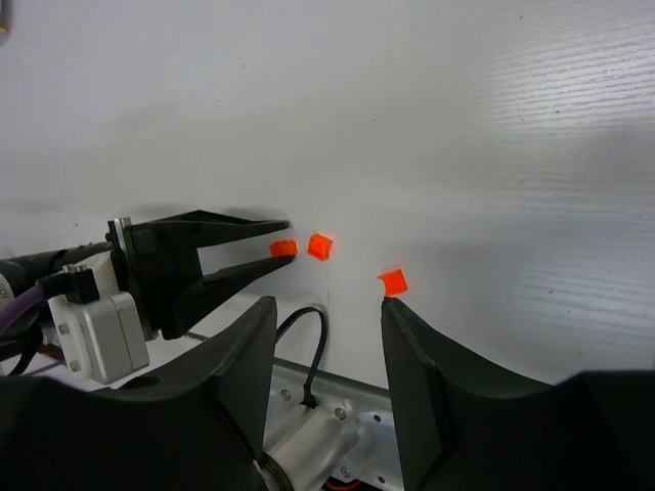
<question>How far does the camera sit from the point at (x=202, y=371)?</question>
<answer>8.3 cm</answer>
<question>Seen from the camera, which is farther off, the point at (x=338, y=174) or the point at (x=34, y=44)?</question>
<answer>The point at (x=34, y=44)</answer>
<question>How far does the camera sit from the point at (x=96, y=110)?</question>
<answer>45.2 cm</answer>
